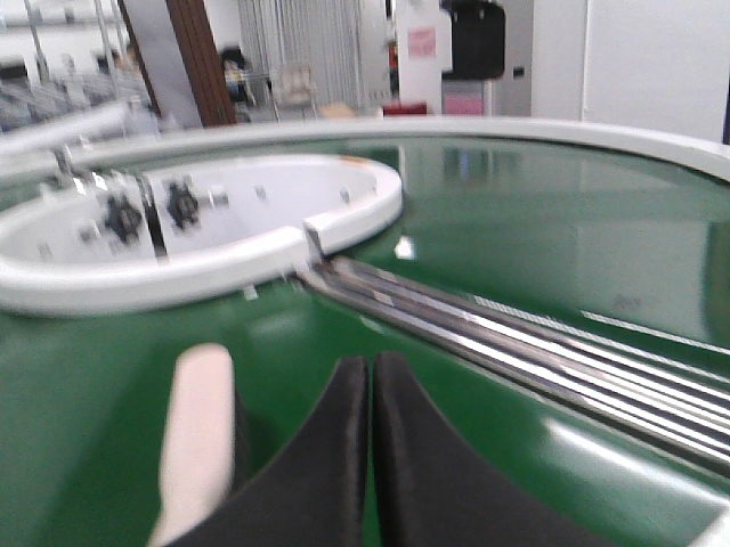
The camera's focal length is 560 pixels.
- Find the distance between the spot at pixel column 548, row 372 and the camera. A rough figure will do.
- 45 centimetres
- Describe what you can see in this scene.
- A glossy dark green surface fills most of the view, with a large white curved-rimmed object on the left and several parallel metallic strips running across to the right. Dark gripper parts and a pale, rounded-ended piece are in the foreground. Behind the surface is a blurry room with pale walls or panels, a brown vertical panel and a chair.
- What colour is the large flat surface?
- The surface is dark green.
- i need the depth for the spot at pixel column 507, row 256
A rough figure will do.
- 67 centimetres
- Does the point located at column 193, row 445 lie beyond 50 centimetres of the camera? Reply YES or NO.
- NO
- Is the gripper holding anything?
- Nothing that can be clearly seen
